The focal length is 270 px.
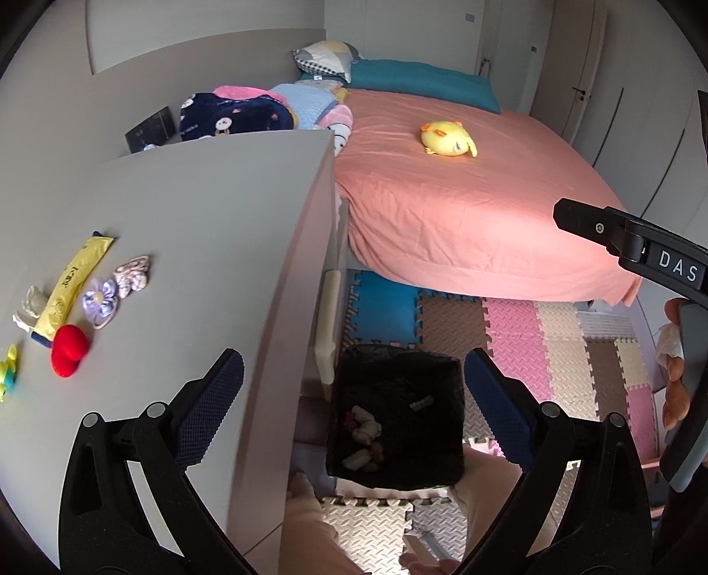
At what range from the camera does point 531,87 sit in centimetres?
255.6

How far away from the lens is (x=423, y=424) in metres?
0.75

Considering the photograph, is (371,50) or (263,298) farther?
(371,50)

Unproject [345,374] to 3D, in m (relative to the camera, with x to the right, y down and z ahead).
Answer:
(-0.029, 0.274, 0.788)

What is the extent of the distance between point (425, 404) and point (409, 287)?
1.650 ft

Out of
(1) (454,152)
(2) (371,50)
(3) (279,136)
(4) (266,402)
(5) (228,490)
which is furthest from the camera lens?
(2) (371,50)

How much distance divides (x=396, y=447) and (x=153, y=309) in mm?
772

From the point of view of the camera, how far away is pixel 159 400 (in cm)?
13.1

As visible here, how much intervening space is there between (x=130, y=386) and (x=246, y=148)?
12.82 inches

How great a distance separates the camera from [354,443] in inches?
28.15

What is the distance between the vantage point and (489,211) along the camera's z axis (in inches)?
30.03

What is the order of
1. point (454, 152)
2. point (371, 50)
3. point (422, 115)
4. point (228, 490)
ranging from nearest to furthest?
point (228, 490), point (454, 152), point (422, 115), point (371, 50)

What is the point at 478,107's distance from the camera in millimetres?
1470

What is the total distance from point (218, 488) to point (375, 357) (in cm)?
64.3

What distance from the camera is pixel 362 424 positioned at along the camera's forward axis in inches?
29.52

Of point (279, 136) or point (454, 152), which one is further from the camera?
point (454, 152)

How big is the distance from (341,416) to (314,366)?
29.7cm

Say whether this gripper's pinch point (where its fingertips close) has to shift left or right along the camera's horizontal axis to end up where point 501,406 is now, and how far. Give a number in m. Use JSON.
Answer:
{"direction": "right", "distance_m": 0.049}

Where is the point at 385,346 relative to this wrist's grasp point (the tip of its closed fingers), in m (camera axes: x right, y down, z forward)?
(0.082, 0.136, 0.592)

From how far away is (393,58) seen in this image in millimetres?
2036

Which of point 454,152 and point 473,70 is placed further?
point 473,70

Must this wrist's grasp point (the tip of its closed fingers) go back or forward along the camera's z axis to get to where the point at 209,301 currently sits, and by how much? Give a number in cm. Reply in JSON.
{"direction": "forward", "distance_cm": 4.9}

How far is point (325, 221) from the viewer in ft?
1.27

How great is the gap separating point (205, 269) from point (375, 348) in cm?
58.2

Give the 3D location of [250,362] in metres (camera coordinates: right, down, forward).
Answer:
(-0.064, 0.048, 0.155)

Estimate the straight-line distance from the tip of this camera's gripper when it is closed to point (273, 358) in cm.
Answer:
8.3

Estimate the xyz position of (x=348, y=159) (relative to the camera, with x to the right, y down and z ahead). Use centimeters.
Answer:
(-2.0, -40.6, 83.3)
